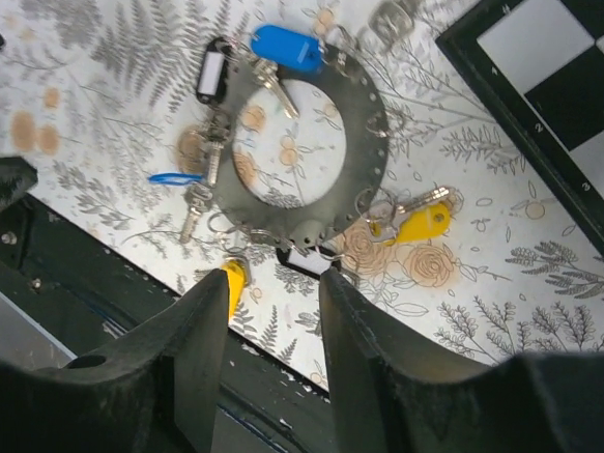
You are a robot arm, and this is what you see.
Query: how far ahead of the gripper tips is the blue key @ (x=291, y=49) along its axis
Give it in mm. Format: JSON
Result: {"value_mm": 183}
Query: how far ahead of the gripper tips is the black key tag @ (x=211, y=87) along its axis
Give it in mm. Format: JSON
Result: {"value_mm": 197}
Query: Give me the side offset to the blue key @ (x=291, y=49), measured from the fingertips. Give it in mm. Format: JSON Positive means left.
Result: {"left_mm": -11}
